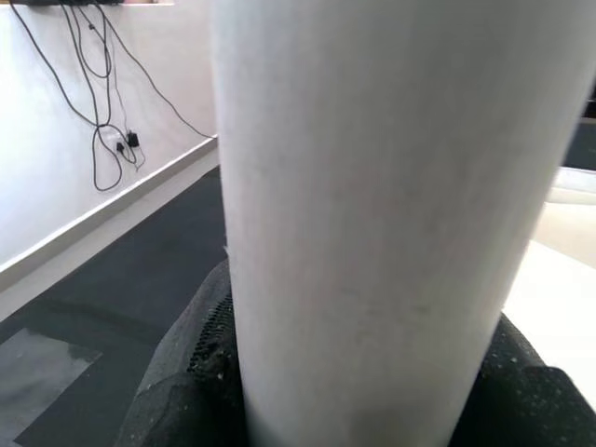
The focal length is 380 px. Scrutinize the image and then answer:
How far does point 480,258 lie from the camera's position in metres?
0.047

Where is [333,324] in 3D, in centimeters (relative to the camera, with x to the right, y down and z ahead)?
(0.5, 1.4, 5.1)

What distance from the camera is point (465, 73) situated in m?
0.036

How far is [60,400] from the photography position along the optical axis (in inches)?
6.70

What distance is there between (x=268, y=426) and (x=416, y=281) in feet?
0.107

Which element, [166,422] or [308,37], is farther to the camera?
[166,422]

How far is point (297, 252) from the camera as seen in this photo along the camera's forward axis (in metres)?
0.047

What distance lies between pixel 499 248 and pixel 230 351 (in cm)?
4.3

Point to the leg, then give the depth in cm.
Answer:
(372, 206), 4.2 cm

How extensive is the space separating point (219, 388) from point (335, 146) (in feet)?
0.141

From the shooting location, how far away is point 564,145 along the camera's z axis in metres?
0.044

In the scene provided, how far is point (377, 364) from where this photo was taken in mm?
54

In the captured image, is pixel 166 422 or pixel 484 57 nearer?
pixel 484 57

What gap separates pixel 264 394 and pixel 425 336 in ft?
0.082

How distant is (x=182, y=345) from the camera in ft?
0.207

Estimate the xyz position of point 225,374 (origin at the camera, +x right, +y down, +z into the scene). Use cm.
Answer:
(-1.2, 2.5, 6.0)

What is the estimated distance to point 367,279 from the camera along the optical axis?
1.84 inches
